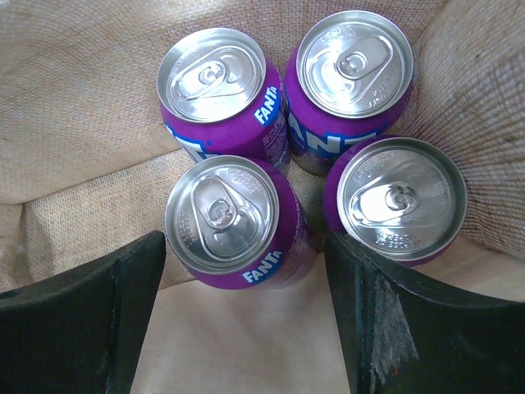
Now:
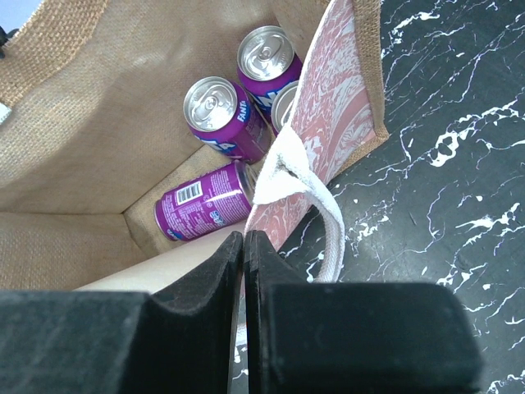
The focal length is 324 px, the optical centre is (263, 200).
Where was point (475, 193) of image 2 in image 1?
out of view
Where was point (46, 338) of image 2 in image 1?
on the gripper
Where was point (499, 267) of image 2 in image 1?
out of view
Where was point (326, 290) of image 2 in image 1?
on the gripper
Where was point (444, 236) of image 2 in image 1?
out of view
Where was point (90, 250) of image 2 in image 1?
out of view
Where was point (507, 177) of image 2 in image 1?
out of view
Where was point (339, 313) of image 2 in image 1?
on the gripper
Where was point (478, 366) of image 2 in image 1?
on the gripper
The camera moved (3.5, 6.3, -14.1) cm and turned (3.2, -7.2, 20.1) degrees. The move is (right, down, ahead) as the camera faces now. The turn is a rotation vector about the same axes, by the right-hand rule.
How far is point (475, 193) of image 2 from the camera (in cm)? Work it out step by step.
In image 1: out of view, so can't triangulate
Estimated depth: about 33.9 cm
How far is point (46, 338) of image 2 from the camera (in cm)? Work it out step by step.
In image 1: it moves with the camera, so can't triangulate
Estimated depth: about 3.0 cm
